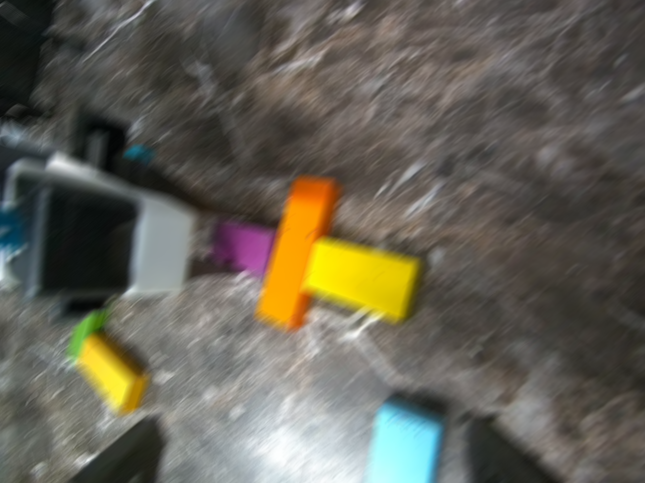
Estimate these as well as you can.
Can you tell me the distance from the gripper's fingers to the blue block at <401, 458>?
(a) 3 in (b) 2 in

a

